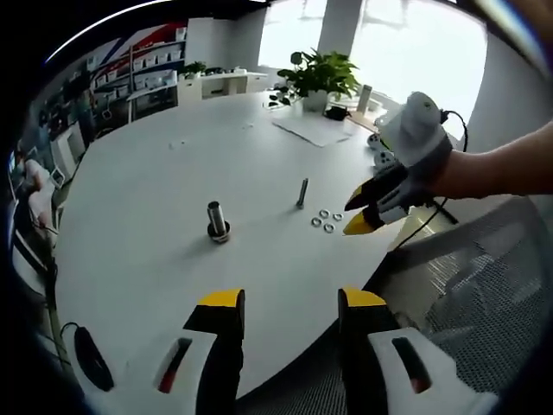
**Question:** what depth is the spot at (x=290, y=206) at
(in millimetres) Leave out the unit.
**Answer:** 343

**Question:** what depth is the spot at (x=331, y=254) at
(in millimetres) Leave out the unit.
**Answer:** 280

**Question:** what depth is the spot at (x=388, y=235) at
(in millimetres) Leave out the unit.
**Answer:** 323

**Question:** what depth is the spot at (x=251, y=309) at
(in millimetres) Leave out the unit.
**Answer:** 206

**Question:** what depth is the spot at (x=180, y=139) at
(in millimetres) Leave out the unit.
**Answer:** 491

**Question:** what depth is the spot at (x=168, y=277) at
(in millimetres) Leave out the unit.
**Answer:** 211

